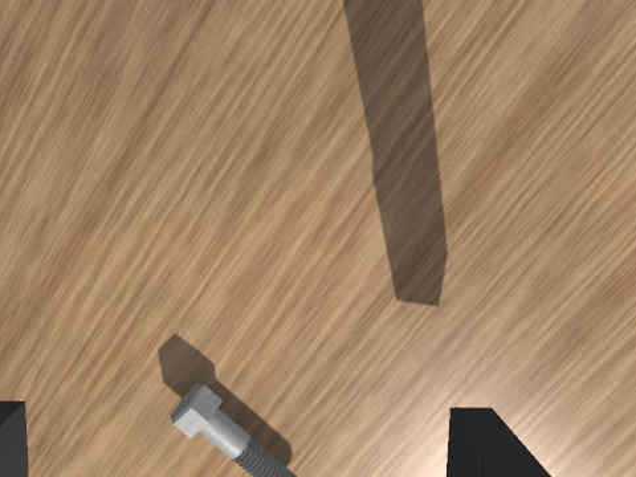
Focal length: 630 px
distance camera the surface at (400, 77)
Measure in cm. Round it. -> approximately 14 centimeters
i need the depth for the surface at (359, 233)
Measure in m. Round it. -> approximately 0.15 meters
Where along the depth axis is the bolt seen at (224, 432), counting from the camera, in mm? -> approximately 164 millimeters
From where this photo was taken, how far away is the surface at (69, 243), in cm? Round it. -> approximately 16 centimeters
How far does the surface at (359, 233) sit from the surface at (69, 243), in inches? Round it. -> approximately 3 inches
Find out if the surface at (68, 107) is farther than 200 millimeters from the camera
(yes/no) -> no
